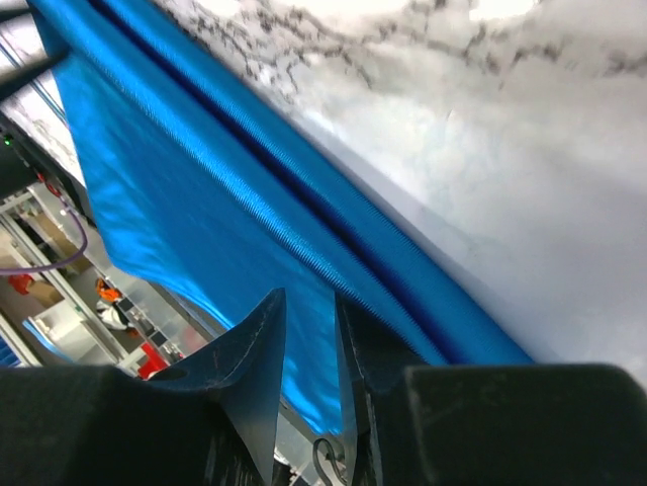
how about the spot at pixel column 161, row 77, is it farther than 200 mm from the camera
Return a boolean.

false

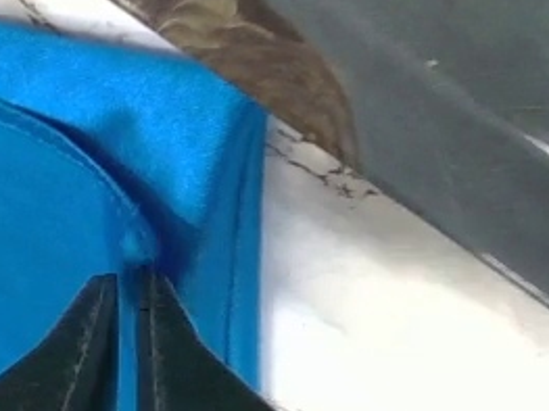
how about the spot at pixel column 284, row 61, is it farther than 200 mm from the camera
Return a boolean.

false

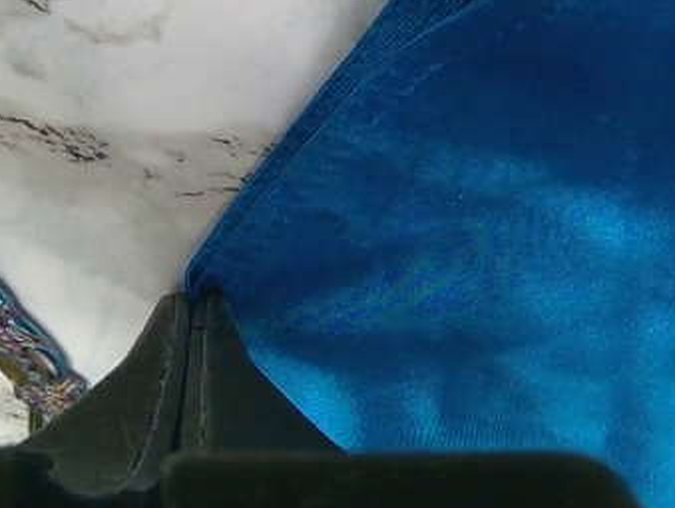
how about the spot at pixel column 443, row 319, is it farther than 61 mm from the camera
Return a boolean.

true

